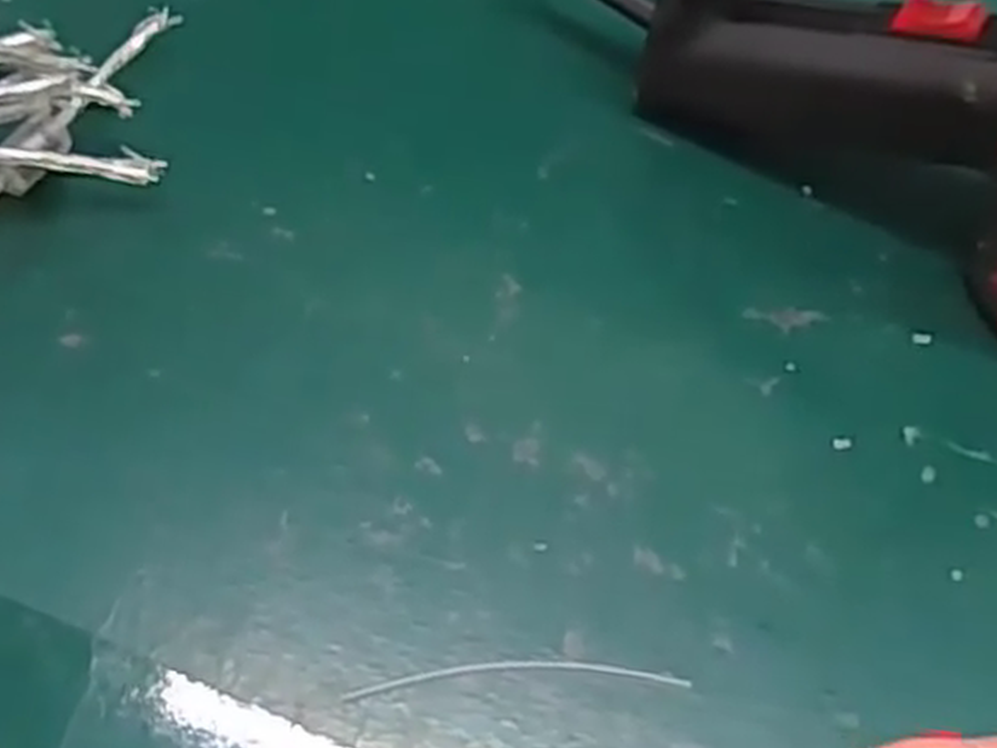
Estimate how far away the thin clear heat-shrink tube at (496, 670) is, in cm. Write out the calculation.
Edges: (347, 692), (689, 679)
Physical size ≈ 8.7 cm
Size in pixels = sqrt((689 - 347)^2 + (692 - 679)^2) = 342 px
Focal length ≈ 1200 px
Distance = focal length * physical size / size in pixels = 1200 * 8.7 / 342 = 30.5 cm
